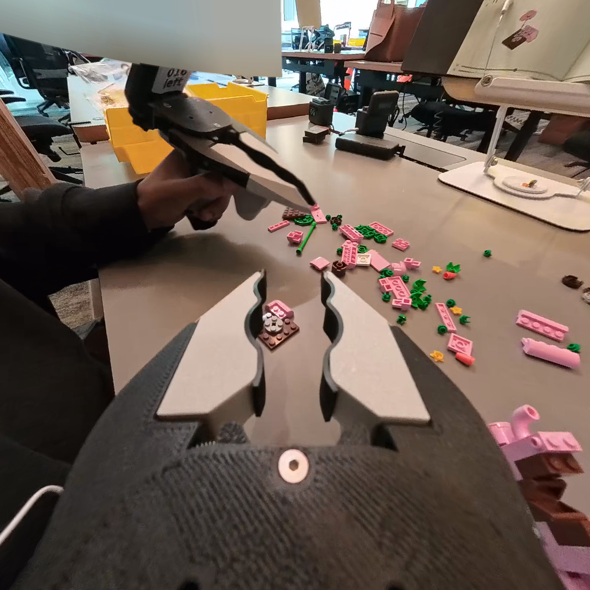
distance camera the black box seen at <367, 145>
Depth: 52.8 cm.
Report the depth value at the brown plate seen at <277, 332>.
About 21.3 cm from the camera.
distance from camera to the spot at pixel <30, 502>?
Close to 11.1 cm.
Quick check: how far is the brown plate seen at <277, 332> from the spot at pixel <410, 583>?
Best guess: 17.9 cm.
From this vantage point, how far off is the yellow bin seen at <245, 112>?
Around 47.5 cm.
I'm trying to tell which is farther from the camera, the spot at pixel <410, 583> or the small pink tile seen at <319, 215>.
My answer is the small pink tile seen at <319, 215>.
The spot at pixel <173, 398>: less than 3.3 cm from camera?
No
